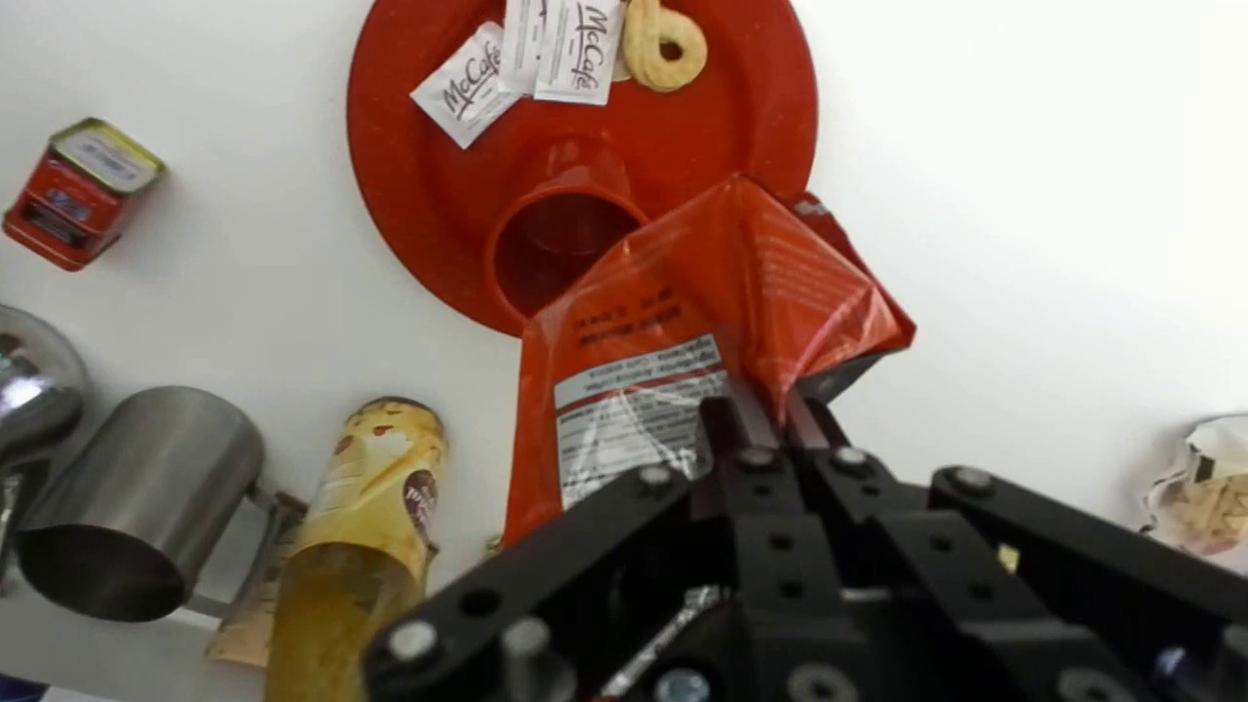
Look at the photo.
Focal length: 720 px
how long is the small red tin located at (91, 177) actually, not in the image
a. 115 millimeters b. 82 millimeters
b.

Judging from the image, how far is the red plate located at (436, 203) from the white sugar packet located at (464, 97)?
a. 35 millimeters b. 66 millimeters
b.

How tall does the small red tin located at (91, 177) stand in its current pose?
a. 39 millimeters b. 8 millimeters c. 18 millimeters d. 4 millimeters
a.

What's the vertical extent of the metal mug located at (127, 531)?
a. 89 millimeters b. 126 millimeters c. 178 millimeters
b.

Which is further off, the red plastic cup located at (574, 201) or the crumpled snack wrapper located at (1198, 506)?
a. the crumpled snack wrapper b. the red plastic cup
a.

